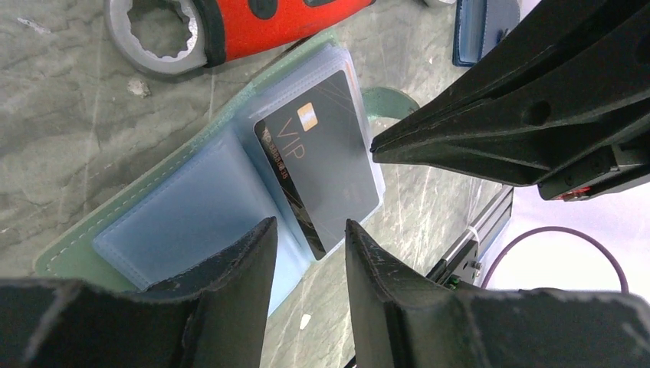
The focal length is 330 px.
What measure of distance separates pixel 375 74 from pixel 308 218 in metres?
0.110

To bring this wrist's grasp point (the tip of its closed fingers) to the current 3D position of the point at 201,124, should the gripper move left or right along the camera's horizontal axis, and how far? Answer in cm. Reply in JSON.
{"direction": "left", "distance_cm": 4.3}

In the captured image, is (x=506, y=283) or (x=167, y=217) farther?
(x=506, y=283)

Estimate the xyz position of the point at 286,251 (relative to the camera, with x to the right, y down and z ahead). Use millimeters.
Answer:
(-18, 32, 161)

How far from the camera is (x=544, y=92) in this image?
4.29 inches

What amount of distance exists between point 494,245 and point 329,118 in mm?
477

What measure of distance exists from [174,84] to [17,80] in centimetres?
4.4

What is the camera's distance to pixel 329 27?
0.558 feet

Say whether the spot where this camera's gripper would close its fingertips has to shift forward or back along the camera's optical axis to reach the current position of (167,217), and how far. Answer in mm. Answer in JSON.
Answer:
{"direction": "back", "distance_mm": 33}

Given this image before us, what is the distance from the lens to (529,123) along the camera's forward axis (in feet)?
0.377

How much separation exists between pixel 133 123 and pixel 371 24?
0.150 m

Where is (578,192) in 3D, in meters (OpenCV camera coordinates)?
(0.114, 0.003, 0.147)

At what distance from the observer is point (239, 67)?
14.1 cm

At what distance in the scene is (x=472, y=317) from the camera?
32 millimetres

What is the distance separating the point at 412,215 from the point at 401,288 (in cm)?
22.9

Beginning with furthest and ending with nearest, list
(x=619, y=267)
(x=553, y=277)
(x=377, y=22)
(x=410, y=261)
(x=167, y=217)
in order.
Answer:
1. (x=553, y=277)
2. (x=619, y=267)
3. (x=410, y=261)
4. (x=377, y=22)
5. (x=167, y=217)

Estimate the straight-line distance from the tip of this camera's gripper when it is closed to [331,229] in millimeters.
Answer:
32

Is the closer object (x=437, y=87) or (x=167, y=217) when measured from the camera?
(x=167, y=217)

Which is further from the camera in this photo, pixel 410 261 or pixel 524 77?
pixel 410 261

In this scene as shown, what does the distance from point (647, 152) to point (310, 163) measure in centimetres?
12.7

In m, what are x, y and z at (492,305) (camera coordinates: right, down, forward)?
(0.017, 0.012, 0.033)

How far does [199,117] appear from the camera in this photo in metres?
0.132

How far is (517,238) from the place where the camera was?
59.1cm

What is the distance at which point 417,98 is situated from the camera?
261 mm

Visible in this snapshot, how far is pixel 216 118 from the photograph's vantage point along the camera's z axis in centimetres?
13.6

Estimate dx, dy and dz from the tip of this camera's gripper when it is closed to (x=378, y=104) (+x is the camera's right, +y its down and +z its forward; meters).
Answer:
(0.039, -0.068, 0.054)

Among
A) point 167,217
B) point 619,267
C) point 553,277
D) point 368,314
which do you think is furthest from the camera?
point 553,277
